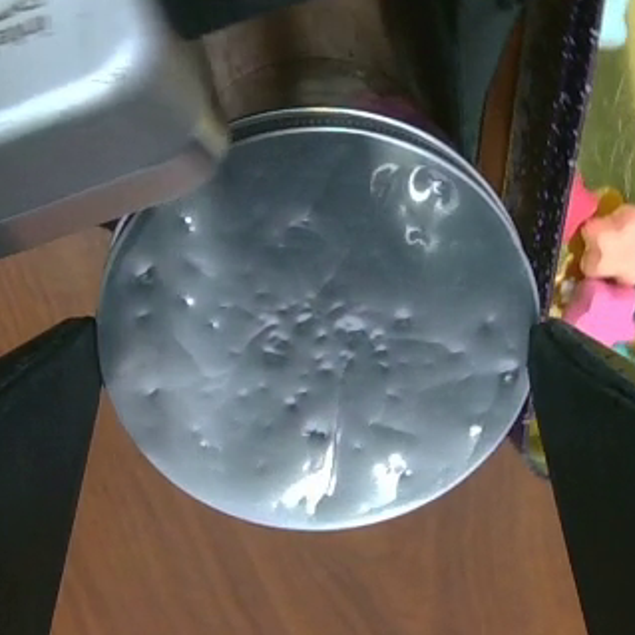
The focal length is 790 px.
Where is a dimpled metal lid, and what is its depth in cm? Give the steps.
Pixel: (317, 319)
Endpoints: (159, 467), (485, 187)
Size in the image = √((485 - 159)² + (467 - 187)²) = 430 px
Actual size ≈ 8.3 cm
Depth = focal length · actual size / size in the image = 790 · 8.3 / 430 = 15.2 cm
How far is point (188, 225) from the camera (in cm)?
14.0
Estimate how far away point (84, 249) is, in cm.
24.9
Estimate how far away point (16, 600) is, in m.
0.11
